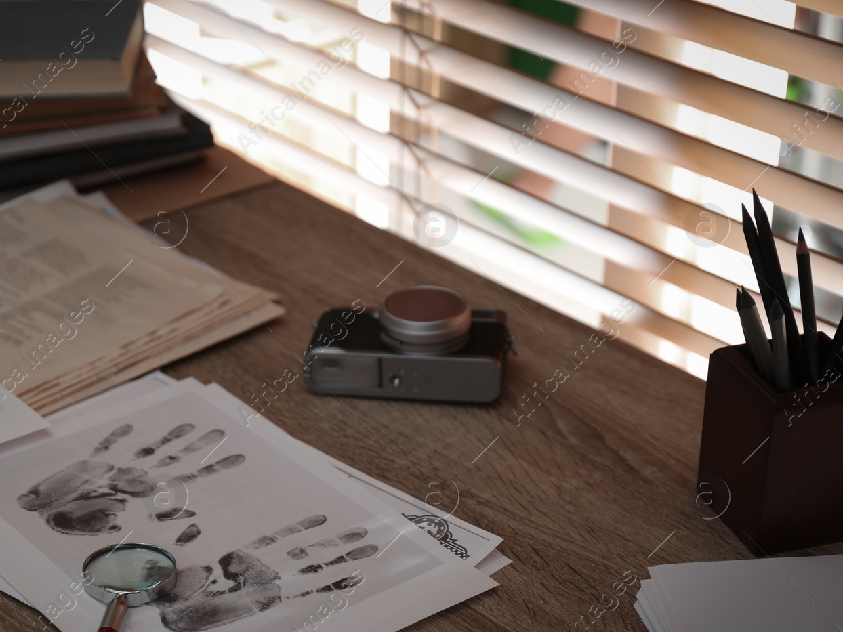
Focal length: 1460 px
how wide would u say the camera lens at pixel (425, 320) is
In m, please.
0.053
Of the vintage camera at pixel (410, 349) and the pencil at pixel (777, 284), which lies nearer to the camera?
pencil
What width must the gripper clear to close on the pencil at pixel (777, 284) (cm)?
0.8
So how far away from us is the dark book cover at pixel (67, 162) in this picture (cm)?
113.5
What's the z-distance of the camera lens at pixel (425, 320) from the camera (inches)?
33.7
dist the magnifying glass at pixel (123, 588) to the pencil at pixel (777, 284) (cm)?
36.1
